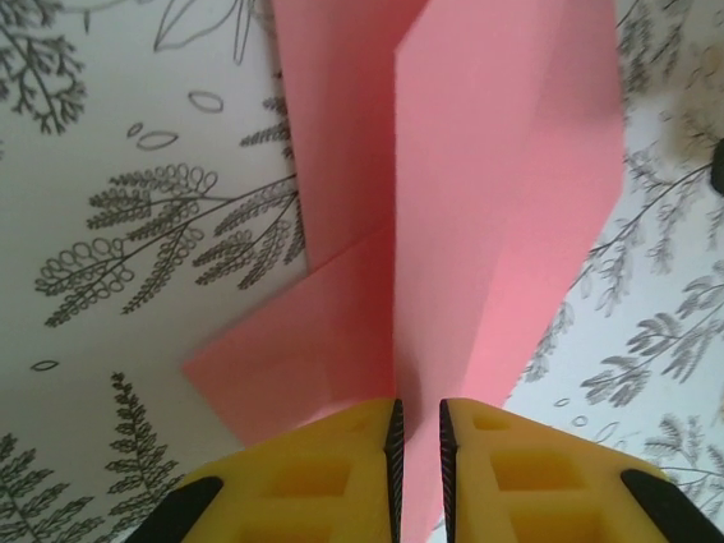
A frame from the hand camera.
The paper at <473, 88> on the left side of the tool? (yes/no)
No.
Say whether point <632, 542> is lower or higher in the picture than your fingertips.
Lower.
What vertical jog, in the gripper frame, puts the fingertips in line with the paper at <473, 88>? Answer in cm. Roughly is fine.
up by 5
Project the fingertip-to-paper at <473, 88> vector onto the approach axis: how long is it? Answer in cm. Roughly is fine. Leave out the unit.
4
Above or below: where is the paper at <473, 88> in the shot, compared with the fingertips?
Above.
